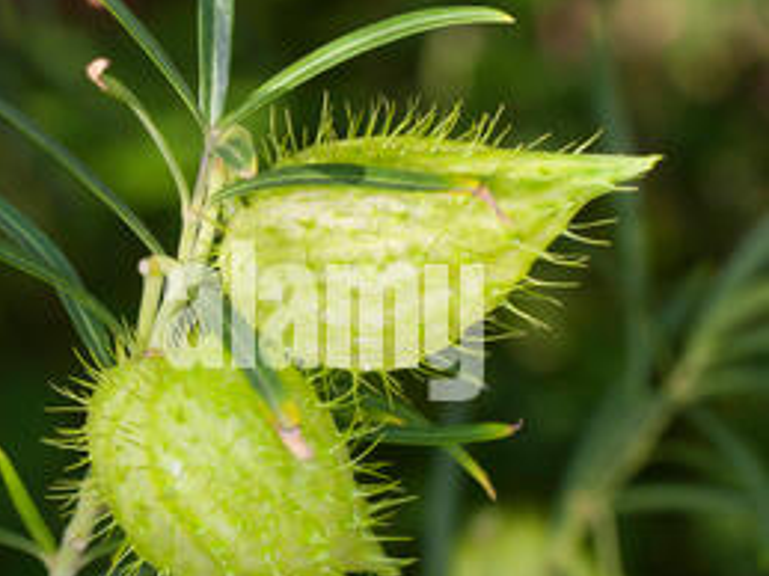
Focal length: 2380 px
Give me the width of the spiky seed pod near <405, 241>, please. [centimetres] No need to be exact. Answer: 3
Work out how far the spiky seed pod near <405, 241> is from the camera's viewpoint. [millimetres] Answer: 319
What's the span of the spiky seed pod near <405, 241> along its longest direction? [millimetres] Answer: 60
